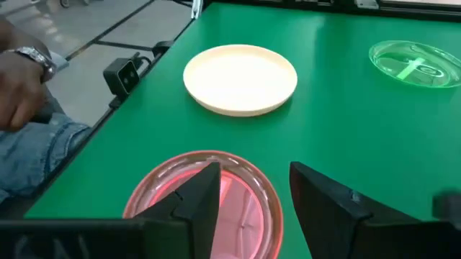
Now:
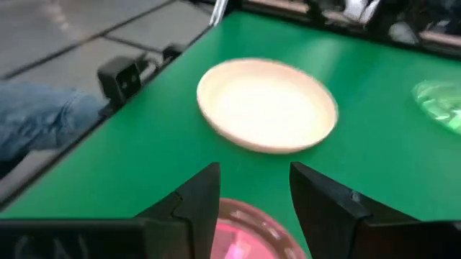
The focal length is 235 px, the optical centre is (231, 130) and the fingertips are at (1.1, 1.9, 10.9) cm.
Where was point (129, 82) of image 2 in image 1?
[129, 77]
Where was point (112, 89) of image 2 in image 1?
[116, 85]
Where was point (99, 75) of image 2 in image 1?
[104, 75]
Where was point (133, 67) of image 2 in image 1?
[130, 64]
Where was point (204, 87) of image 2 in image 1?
[189, 74]
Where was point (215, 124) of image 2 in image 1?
[201, 101]
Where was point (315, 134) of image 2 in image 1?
[283, 94]
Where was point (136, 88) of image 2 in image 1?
[135, 82]
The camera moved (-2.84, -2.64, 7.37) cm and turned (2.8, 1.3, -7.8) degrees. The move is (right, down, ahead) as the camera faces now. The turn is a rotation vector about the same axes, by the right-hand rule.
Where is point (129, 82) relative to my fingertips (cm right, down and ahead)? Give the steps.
Same point in image 1: (129, 77)
Lens distortion: small
Without the rotation = (129, 77) rotated by (-2.8, -1.3, 7.8) degrees = (131, 75)
Disparity in y = 75 - 82 = -7 px, too small to triangulate
Estimated depth: about 30.2 cm
Right of the camera: about -13.3 cm
Down from the camera: about -6.3 cm
From the fingertips = (right, down, depth) - fingertips = (-13.3, -6.3, 30.2) - (1.1, 1.9, 10.9) = (-14.4, -8.2, 19.3) cm
Between the fingers? no
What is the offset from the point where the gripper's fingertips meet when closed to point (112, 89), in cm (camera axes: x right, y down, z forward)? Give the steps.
Same point in image 1: (116, 85)
Lens distortion: small
Without the rotation = (116, 85) rotated by (-2.8, -1.3, 7.8) degrees = (117, 81)
Disparity in y = 81 - 89 = -8 px, too small to triangulate
Estimated depth: about 28.8 cm
Right of the camera: about -14.8 cm
Down from the camera: about -5.1 cm
From the fingertips = (right, down, depth) - fingertips = (-14.8, -5.1, 28.8) - (1.1, 1.9, 10.9) = (-15.9, -7.0, 17.9) cm
Between the fingers? no
